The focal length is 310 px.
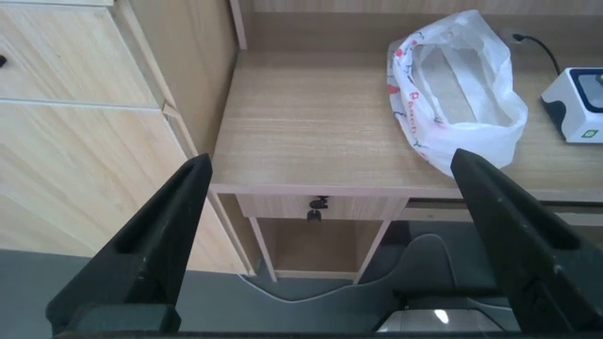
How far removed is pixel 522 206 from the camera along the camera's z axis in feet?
0.317

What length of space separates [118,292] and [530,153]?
1.920 ft

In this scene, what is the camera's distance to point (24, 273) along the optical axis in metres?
1.134

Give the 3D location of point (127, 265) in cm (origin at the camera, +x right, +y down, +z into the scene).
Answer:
(-4.2, 2.1, 7.8)

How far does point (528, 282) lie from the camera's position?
0.085 meters

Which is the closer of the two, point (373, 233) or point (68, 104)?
point (68, 104)

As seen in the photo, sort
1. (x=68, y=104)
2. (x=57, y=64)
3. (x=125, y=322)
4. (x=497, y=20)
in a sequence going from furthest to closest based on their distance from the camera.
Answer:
(x=497, y=20) → (x=68, y=104) → (x=57, y=64) → (x=125, y=322)

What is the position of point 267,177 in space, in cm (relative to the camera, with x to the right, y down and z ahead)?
(-4.5, 0.0, 46.7)

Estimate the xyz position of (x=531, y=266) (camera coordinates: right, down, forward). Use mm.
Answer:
(62, 23, 84)

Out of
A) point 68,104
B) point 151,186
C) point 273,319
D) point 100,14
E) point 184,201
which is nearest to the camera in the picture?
point 184,201

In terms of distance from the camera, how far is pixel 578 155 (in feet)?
1.599

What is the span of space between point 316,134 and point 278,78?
0.152 m

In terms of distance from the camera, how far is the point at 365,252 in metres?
0.846

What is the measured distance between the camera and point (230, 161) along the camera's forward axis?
48.6cm

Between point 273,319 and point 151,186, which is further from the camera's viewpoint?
point 273,319

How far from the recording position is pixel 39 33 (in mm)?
322

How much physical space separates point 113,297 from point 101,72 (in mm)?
368

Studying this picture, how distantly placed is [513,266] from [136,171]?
55.2 cm

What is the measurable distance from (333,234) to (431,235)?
1.262ft

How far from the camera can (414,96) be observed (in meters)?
0.449

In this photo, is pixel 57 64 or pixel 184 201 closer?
pixel 184 201

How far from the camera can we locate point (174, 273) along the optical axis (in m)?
0.095

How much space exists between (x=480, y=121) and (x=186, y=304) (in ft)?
3.259
